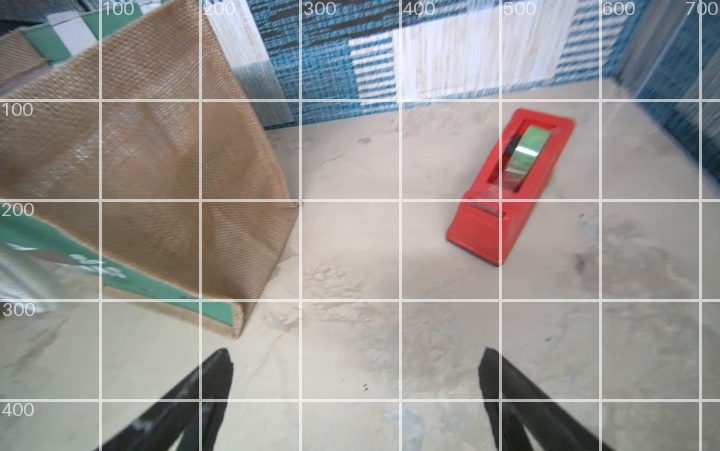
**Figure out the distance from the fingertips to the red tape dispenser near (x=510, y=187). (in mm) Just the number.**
230

